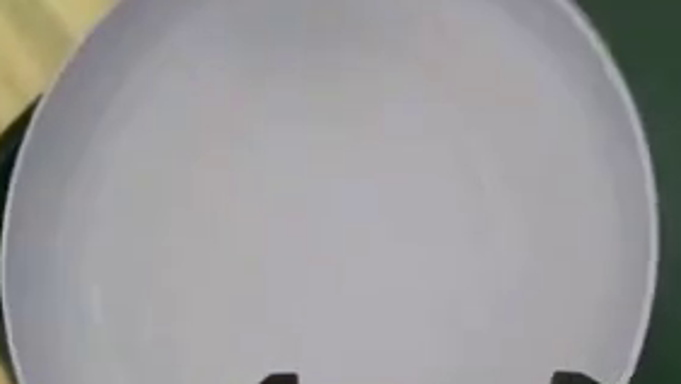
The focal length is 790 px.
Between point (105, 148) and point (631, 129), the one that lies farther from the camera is point (105, 148).
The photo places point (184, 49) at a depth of 34 centimeters.
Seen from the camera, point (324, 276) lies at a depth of 31 centimeters.
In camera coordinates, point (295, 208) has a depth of 32 centimeters.
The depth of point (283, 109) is 33 centimeters.
